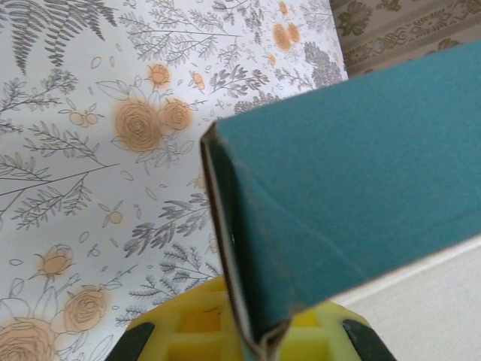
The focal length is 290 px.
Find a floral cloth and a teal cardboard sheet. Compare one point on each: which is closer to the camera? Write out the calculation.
Floral cloth: pixel (114, 86), depth ≈ 23.5 cm
Teal cardboard sheet: pixel (349, 180), depth ≈ 5.4 cm
Comparison: 5.4 < 23.5
Closer: teal cardboard sheet
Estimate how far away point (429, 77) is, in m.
0.062
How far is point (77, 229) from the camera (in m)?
0.202
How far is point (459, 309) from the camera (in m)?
0.155
